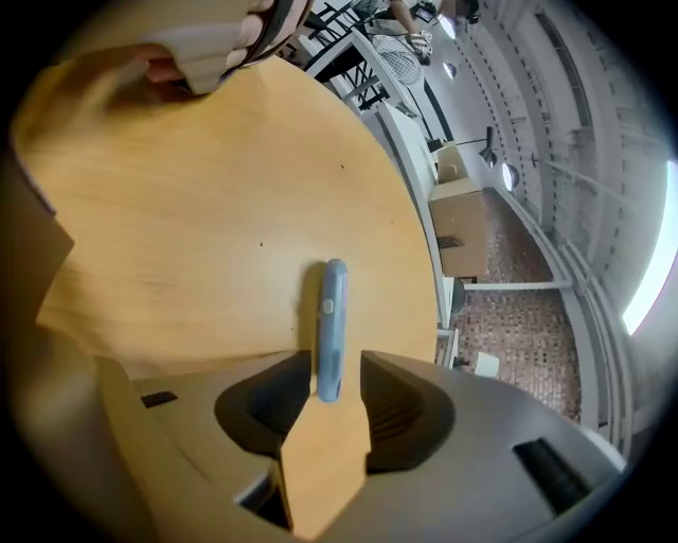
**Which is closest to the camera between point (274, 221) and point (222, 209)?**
point (222, 209)

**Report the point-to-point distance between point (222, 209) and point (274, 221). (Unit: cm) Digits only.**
3.3

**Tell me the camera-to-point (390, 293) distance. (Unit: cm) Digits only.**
20.8

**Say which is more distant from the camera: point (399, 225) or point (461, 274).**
point (461, 274)

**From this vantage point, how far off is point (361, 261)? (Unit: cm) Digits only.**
16.2

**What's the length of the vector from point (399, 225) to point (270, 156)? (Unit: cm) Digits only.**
21.0

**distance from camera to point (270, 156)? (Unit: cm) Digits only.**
9.6

